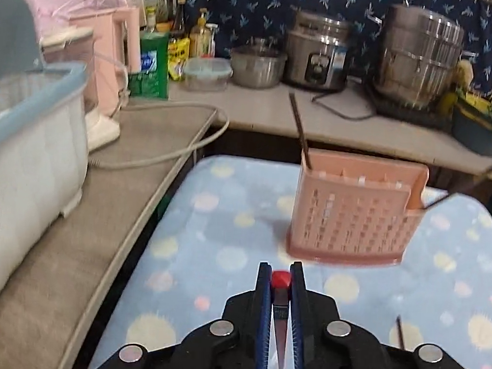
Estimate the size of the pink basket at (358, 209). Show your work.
True span ~ 15.7 cm
Edge pixels: (350, 263), (365, 156)
Apparent span = sqrt((365 - 350)**2 + (263 - 156)**2) = 108 px
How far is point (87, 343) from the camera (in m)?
0.275
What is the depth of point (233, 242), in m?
0.436
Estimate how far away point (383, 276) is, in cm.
41.4
